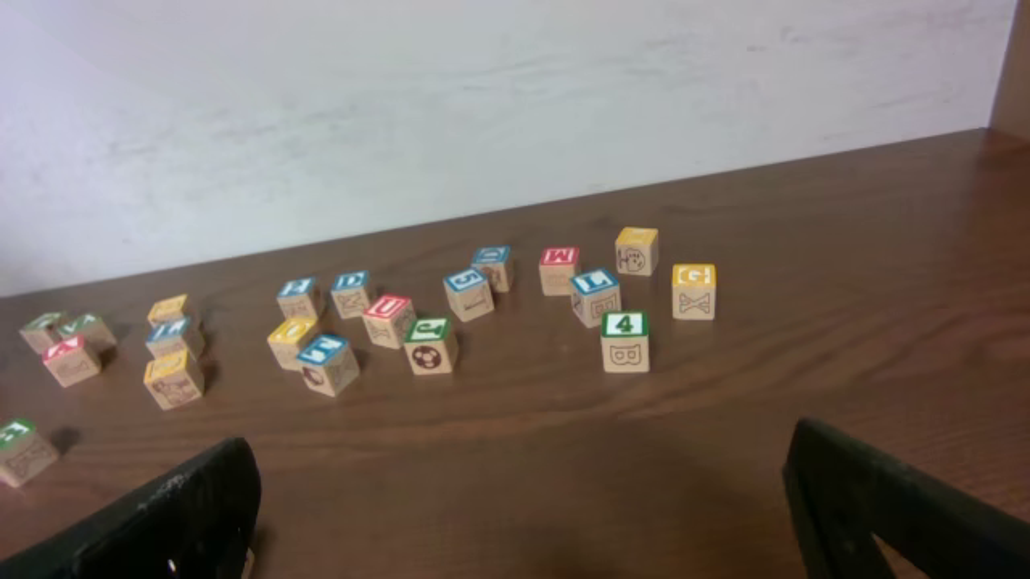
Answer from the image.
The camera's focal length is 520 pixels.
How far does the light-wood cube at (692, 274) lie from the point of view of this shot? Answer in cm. 38.3 centimeters
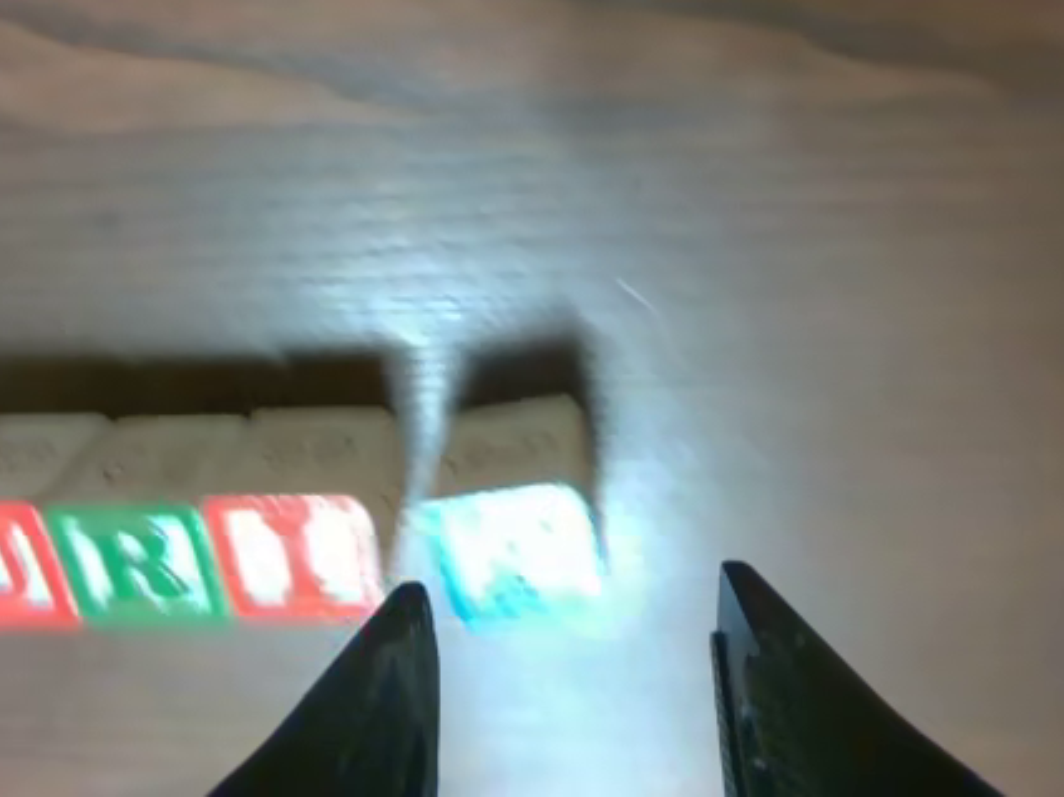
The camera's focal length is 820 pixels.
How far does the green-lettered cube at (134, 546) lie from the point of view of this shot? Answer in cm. 15.3 centimeters
